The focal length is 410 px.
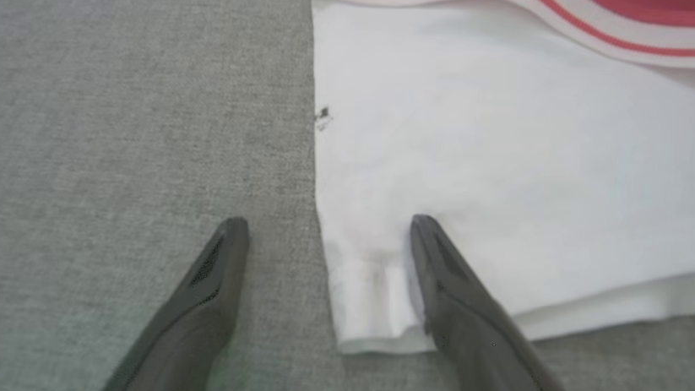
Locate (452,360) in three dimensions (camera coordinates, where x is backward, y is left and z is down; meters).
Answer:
(-0.083, -0.021, 0.033)

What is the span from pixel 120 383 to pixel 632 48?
0.509 feet

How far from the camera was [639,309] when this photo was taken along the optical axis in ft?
0.298

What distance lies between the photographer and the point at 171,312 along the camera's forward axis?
73 millimetres

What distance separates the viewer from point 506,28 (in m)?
0.133

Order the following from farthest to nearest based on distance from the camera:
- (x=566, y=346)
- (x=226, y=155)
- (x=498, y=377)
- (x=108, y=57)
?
(x=108, y=57) → (x=226, y=155) → (x=566, y=346) → (x=498, y=377)

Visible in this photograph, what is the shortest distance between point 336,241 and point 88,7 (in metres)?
0.137

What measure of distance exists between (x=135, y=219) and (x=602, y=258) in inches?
4.42

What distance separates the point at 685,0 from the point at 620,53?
2.5 centimetres

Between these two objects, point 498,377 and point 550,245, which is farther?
point 550,245

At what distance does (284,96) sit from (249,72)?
0.053 feet

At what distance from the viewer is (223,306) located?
7.7cm

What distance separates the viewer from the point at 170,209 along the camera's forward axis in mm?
103

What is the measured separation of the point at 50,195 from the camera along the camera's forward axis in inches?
4.15

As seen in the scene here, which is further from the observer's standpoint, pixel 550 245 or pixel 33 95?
pixel 33 95

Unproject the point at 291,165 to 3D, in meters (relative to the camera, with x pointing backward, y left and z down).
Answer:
(-0.110, 0.015, -0.008)

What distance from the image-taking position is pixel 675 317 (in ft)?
0.303

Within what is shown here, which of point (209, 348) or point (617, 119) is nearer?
point (209, 348)

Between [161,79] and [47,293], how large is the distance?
7.0 cm

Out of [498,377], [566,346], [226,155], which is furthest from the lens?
[226,155]

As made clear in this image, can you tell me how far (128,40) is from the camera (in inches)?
5.45

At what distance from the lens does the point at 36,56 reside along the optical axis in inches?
5.34

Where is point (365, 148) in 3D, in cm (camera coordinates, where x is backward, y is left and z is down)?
(-11.3, -0.5, -1.3)
